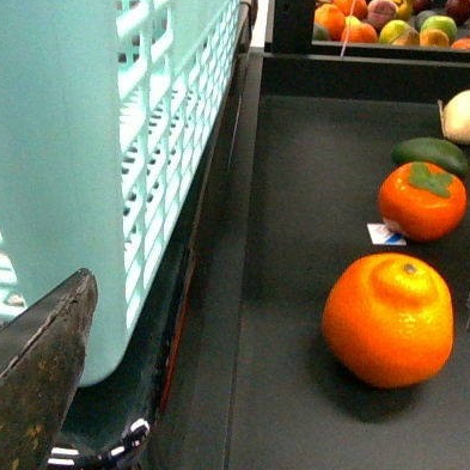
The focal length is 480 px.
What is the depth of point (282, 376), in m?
0.35
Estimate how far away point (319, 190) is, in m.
0.60
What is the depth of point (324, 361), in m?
0.36
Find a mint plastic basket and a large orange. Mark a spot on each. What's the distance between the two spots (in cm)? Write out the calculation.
Mint plastic basket: at (36, 110), depth ≈ 11.4 cm
Large orange: at (389, 319), depth ≈ 30.2 cm
Offset across the image ≈ 17.7 cm
Depth offset = 30.2 − 11.4 = 18.8 cm
Straight-line distance = √(offset across the image² + depth offset²) = √(17.7² + 18.8²) = 25.8 cm
